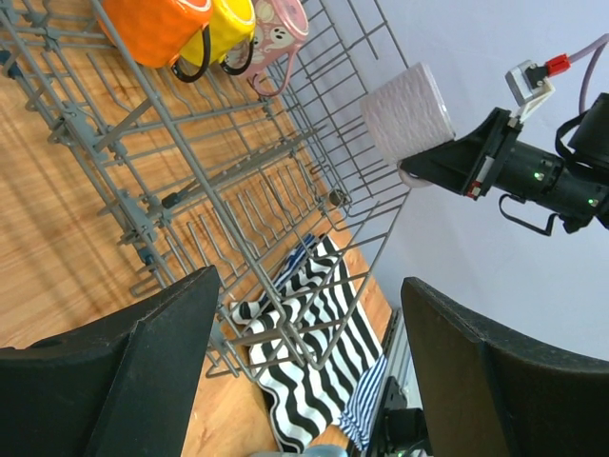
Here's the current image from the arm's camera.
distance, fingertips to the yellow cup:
0.39 m
